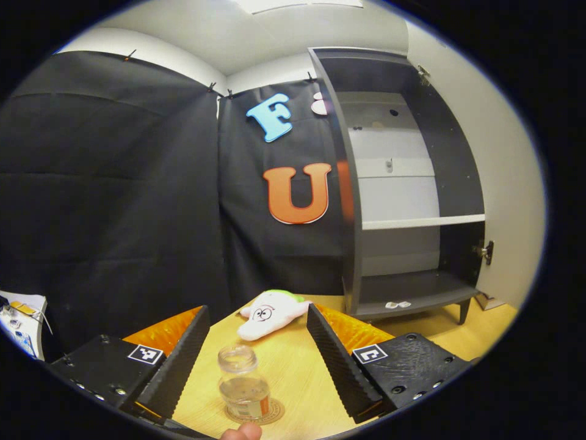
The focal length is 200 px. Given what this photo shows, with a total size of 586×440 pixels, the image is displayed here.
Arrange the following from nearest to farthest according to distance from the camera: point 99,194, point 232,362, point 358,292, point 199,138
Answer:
1. point 232,362
2. point 358,292
3. point 99,194
4. point 199,138

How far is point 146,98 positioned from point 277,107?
70.3 centimetres

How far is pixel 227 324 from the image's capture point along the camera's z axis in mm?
507

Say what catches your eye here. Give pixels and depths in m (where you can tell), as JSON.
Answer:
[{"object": "cluttered side desk", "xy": [21, 311]}, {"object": "round coaster", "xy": [274, 413]}, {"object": "small clear bottle", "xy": [242, 391]}, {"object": "grey cabinet", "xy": [405, 183], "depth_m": 0.579}]

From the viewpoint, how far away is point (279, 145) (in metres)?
0.906

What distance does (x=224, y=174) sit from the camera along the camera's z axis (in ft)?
3.060

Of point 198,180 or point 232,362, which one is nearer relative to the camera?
point 232,362

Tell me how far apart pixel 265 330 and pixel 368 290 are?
0.943 feet

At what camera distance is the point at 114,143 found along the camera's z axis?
1.473 feet

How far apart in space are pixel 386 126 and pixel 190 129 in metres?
0.895

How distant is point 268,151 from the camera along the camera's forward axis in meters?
0.914

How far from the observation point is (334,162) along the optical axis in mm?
824

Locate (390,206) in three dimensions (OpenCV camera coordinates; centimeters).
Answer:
(32.6, -5.1, 59.2)

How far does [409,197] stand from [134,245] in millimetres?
1019

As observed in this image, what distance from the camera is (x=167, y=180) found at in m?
0.691

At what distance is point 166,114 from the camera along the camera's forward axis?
649 mm

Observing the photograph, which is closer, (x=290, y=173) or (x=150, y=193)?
(x=150, y=193)

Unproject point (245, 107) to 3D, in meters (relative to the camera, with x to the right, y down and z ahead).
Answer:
(-0.263, -0.787, 0.986)
